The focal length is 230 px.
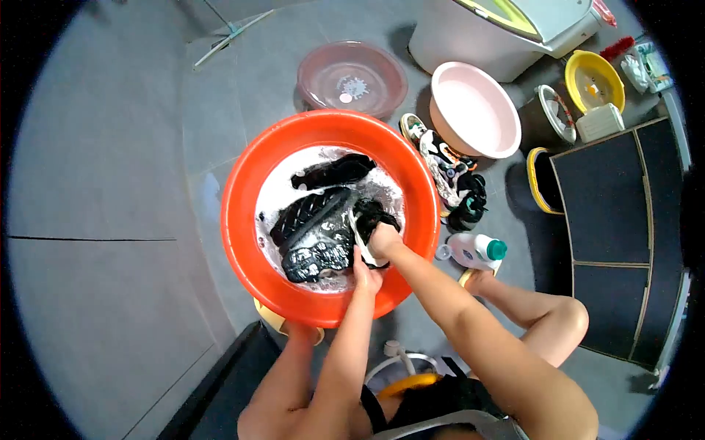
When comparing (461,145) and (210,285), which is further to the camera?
(461,145)

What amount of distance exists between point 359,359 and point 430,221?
35.7cm

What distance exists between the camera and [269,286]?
21.26 inches

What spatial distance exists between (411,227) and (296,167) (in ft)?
1.169

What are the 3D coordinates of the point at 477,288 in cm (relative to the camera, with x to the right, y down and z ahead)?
(39.1, 20.9, 60.8)

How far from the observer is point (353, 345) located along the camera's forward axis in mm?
379

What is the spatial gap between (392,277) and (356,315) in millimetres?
152

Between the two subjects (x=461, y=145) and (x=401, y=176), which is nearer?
(x=401, y=176)

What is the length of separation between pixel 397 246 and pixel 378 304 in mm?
144

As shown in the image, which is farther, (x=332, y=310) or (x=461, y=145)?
(x=461, y=145)

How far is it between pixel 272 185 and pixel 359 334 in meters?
0.442

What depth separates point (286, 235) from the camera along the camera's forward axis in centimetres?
58.8

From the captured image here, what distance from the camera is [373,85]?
2.224ft

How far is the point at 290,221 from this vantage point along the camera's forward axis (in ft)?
1.938

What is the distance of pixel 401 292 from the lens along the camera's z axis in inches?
21.07

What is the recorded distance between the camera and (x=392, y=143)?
0.539m

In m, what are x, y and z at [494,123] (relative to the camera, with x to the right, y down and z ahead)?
(0.580, -0.403, 0.723)

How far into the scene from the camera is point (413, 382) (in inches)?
19.37

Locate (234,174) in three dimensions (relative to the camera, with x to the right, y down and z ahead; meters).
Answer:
(-0.287, -0.115, 0.491)

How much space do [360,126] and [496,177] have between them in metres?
0.599

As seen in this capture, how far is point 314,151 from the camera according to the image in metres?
0.615
